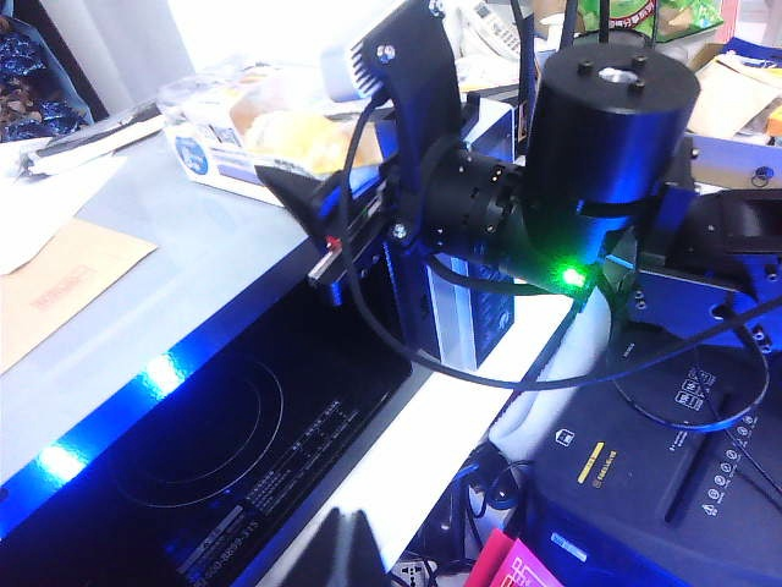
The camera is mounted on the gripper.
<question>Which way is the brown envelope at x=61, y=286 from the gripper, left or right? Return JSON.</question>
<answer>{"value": "left"}</answer>
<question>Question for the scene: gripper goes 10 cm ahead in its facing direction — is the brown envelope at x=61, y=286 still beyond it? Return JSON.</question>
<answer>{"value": true}</answer>
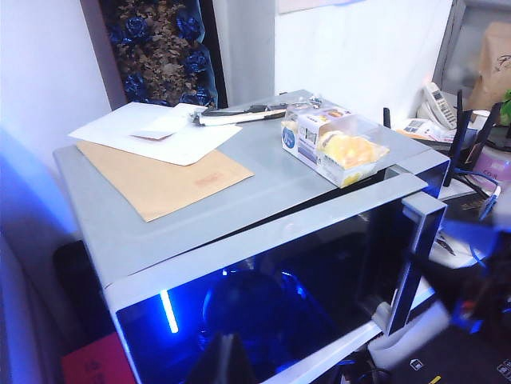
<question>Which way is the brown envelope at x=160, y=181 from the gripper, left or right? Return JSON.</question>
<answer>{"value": "left"}</answer>
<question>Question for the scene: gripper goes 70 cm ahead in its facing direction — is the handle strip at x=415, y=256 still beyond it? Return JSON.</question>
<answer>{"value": false}</answer>
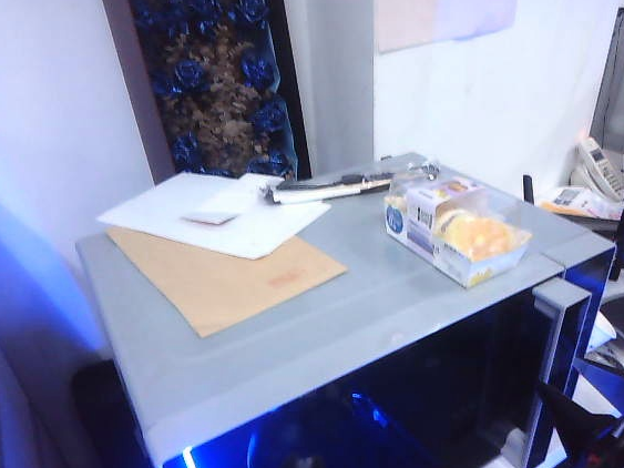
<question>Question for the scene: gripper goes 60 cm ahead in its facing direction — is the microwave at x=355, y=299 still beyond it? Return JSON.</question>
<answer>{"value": false}</answer>
